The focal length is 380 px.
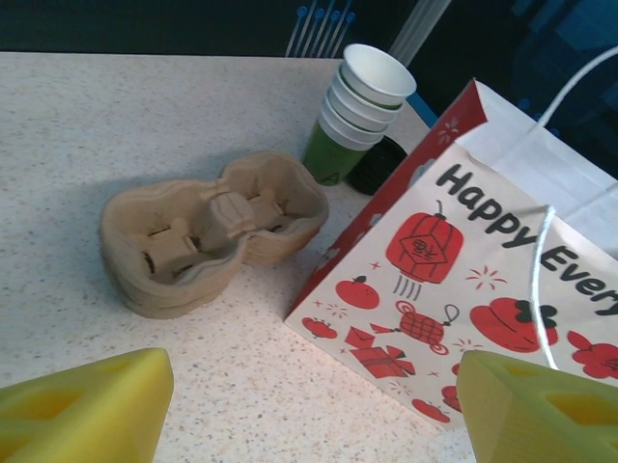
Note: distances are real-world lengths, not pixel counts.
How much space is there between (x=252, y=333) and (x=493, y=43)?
0.665 meters

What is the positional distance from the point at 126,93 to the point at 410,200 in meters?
0.431

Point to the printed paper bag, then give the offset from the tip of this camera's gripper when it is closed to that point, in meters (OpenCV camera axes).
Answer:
(435, 251), offset (0.083, -0.021, 0.159)

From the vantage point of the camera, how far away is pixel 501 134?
0.286 metres

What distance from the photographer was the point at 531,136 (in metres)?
0.278

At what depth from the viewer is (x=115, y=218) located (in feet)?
0.959

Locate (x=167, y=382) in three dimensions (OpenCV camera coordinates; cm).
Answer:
(-3.5, 3.7, 9.2)

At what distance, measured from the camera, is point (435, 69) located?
0.782m

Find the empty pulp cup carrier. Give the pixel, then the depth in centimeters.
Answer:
[213, 232], 33.7 centimeters

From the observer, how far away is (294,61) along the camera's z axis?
69.6 centimetres

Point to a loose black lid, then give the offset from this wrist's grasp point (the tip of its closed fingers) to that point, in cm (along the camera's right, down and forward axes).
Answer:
(379, 167), offset (9.9, -12.6, 44.6)

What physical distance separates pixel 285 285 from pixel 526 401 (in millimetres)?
367

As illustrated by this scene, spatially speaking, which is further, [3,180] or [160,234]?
[3,180]

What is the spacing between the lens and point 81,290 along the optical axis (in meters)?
0.341

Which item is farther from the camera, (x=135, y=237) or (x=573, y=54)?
(x=573, y=54)

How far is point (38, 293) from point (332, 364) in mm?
284

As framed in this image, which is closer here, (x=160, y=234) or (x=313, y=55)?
(x=160, y=234)

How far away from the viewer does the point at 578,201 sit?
0.962 feet

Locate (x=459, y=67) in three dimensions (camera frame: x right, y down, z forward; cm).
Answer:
(29.9, -32.6, 74.1)

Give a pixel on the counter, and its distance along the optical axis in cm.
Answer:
[88,107], 45.7 cm

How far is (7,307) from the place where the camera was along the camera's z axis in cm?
31.2
